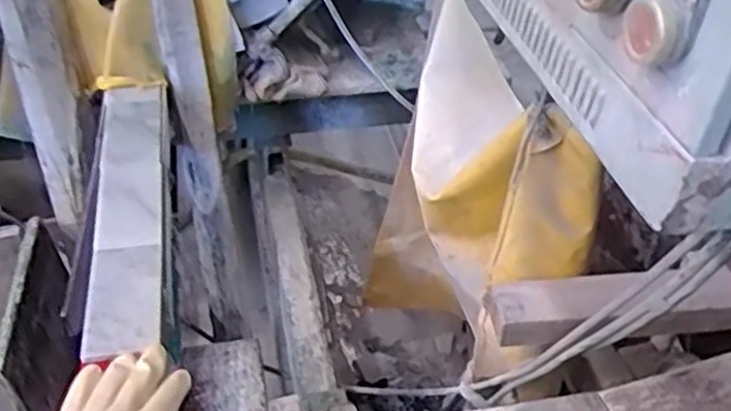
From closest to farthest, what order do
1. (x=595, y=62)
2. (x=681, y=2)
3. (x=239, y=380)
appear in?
(x=681, y=2)
(x=595, y=62)
(x=239, y=380)

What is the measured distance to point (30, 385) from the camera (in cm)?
91.3

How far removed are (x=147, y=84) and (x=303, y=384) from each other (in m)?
0.43

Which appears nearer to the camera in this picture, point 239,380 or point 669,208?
point 669,208

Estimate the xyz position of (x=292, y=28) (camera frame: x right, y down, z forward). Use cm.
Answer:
(-10.0, -24.3, 104.4)

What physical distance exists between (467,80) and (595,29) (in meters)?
0.67

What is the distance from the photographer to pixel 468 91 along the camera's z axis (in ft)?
3.49

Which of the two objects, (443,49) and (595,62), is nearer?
(595,62)

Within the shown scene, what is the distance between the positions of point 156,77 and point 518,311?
1.740 feet

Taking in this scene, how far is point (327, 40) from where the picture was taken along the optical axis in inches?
43.49

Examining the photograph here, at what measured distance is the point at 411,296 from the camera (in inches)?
51.34

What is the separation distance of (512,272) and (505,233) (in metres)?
0.05

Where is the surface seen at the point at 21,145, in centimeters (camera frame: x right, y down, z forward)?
(-46.9, -8.2, 103.5)

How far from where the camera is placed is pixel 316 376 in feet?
3.28

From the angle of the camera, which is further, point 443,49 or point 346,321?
point 346,321

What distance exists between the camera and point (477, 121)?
3.492 ft

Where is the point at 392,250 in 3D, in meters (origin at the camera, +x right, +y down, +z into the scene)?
(0.046, 0.075, 1.272)

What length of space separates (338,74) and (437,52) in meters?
0.15

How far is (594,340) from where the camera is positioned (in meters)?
0.71

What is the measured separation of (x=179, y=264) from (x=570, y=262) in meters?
0.47

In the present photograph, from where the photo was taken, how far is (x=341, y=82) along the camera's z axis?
1.11 metres

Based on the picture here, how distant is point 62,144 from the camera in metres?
0.97

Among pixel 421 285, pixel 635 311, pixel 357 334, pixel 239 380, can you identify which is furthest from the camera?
pixel 357 334
